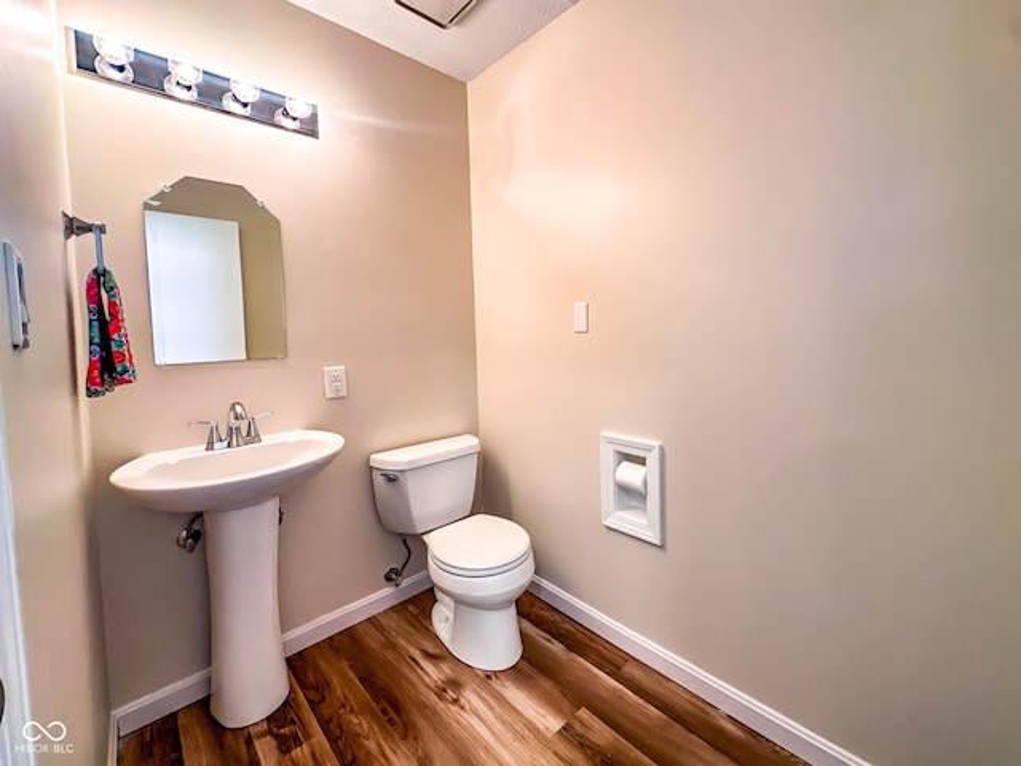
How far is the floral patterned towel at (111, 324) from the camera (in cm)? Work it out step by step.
Opposite edges: (105, 267), (105, 394)
Physical span ≈ 31.8 cm
Span in pixels = 394 - 267 = 127 px
Focal length ≈ 450 px
Depth = focal length · physical span / span in pixels = 450 · 31.8 / 127 = 112.7 cm
